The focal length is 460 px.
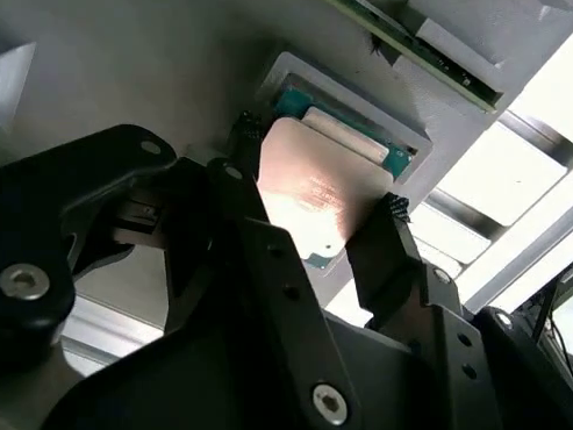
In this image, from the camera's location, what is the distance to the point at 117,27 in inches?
5.51

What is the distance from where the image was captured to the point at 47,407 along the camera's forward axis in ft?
0.192

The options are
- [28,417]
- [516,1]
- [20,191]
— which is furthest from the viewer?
[516,1]

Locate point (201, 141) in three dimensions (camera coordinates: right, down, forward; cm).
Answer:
(-3.0, -2.6, 16.0)

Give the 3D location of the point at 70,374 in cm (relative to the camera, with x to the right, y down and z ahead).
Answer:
(-3.0, 2.2, 6.4)

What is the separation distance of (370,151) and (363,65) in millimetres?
29

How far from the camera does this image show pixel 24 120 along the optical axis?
0.514 feet

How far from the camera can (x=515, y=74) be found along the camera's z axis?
14.7 cm

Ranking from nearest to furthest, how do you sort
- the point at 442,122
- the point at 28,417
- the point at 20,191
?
the point at 28,417
the point at 20,191
the point at 442,122

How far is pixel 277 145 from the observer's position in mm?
136

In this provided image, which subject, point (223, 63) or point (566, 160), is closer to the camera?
point (223, 63)

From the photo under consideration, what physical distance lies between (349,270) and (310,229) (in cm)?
4.7

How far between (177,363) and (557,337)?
139.4cm

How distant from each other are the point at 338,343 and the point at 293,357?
19mm

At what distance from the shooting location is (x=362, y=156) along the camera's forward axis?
0.140 metres

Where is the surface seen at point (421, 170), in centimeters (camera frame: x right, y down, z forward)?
(4.8, -1.6, 16.5)

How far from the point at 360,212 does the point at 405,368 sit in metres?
0.070

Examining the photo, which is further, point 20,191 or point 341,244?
point 341,244

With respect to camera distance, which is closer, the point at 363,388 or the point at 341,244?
the point at 363,388

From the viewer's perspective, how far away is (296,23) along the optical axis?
0.139m

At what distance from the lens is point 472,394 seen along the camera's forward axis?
3.10 inches

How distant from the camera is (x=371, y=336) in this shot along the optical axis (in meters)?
0.089

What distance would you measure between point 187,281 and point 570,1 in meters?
0.115
